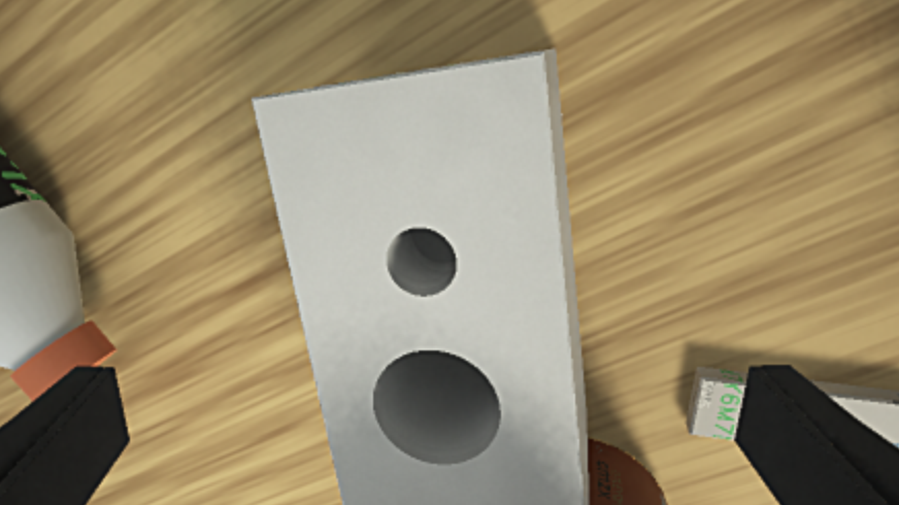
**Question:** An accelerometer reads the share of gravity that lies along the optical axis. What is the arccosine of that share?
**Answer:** 20°

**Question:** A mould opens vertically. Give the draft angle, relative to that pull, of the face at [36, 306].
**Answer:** 24°

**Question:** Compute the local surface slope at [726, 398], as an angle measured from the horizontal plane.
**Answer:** 0°

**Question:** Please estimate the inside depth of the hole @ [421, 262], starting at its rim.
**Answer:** 2.3 centimeters

